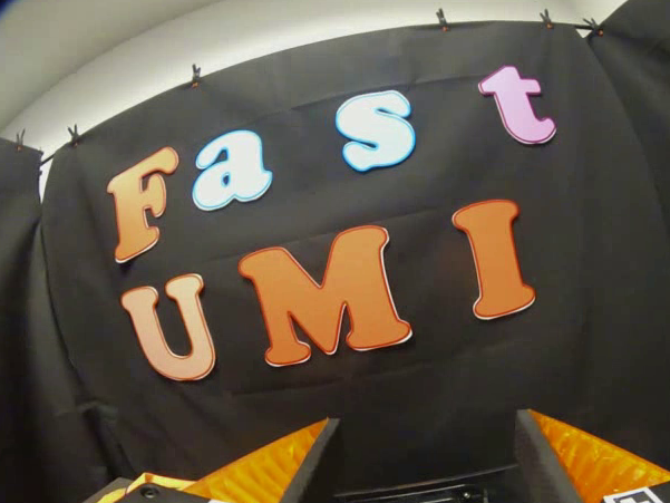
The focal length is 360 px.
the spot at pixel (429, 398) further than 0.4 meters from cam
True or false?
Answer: True.
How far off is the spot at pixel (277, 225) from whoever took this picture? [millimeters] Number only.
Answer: 923
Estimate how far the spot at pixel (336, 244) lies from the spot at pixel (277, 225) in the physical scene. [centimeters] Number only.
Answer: 16.7
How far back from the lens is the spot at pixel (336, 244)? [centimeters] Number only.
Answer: 89.2
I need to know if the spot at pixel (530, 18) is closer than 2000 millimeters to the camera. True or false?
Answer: True.
